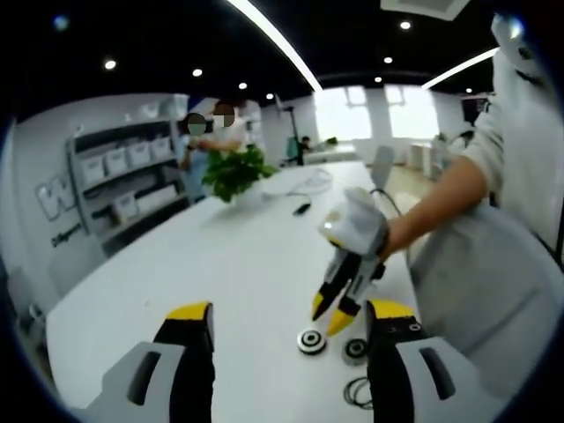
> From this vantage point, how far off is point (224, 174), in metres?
Maybe 0.764m.
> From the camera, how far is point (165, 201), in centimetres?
It's about 212.7cm away.
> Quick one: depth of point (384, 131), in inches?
The depth is 167.5in.
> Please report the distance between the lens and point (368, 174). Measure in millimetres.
It's about 1152mm away.
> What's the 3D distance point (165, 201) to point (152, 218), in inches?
Approximately 17.1in.
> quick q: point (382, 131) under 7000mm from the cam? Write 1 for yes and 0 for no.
1
